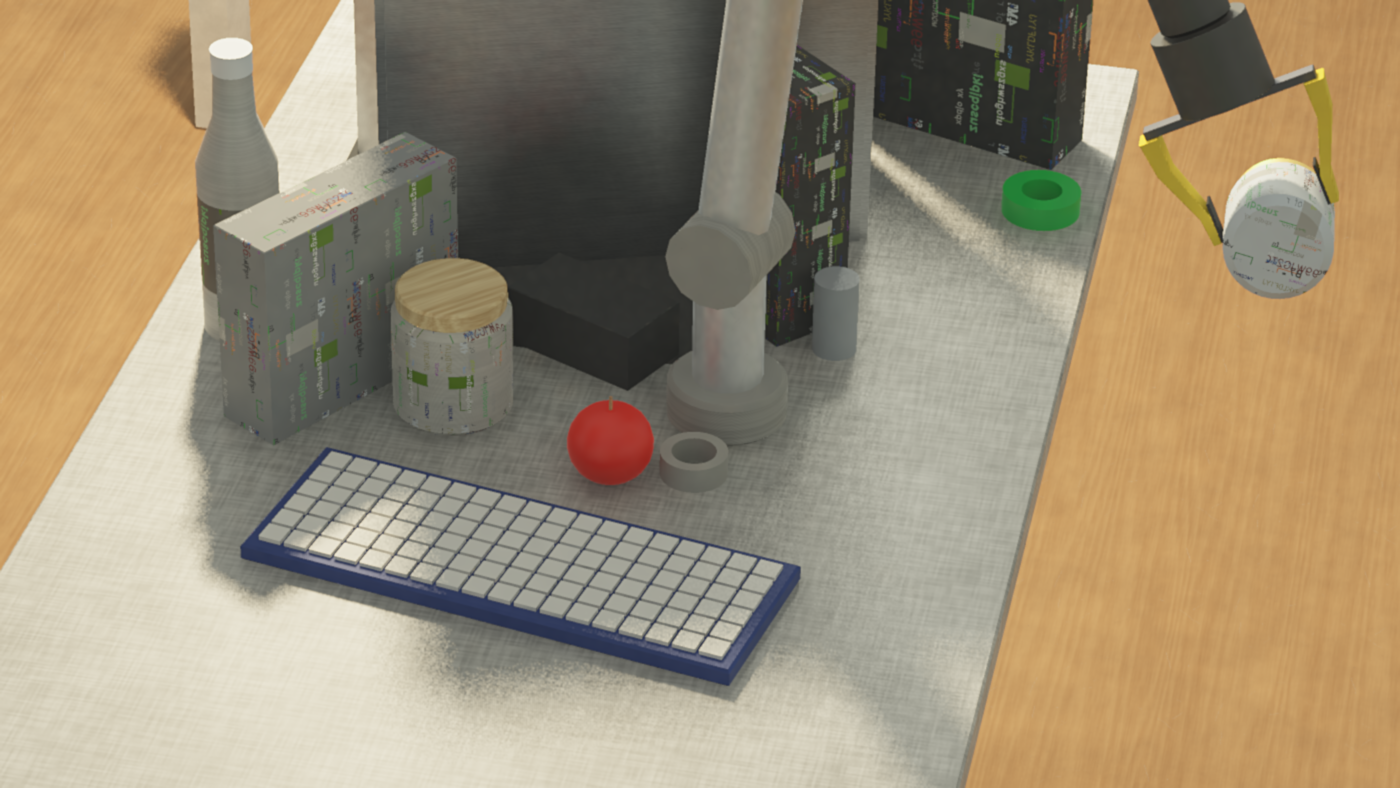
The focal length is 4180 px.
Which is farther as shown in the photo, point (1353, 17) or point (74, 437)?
point (1353, 17)

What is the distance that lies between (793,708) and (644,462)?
0.266 m

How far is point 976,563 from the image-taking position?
2855 millimetres

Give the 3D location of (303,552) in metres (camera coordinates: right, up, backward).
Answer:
(-0.268, -0.107, -2.828)

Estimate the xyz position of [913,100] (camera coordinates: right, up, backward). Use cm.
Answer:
(17.0, 23.4, -333.4)

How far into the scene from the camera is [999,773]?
3.758 meters

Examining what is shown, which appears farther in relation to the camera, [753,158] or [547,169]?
[547,169]

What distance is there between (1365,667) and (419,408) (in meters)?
1.270

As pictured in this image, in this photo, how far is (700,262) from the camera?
2.896 meters

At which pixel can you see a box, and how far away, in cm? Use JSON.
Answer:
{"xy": [326, 283], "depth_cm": 293.0}

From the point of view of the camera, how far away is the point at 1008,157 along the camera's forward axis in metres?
3.314

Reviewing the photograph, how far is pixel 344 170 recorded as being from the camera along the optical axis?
9.722 feet

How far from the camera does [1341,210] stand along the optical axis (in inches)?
180.71

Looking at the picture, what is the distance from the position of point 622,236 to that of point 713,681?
53.3cm

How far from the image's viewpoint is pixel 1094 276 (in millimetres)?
4467

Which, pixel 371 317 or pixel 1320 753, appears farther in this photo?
pixel 1320 753

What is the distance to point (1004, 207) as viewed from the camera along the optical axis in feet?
10.610

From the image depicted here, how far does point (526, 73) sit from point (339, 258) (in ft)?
0.779
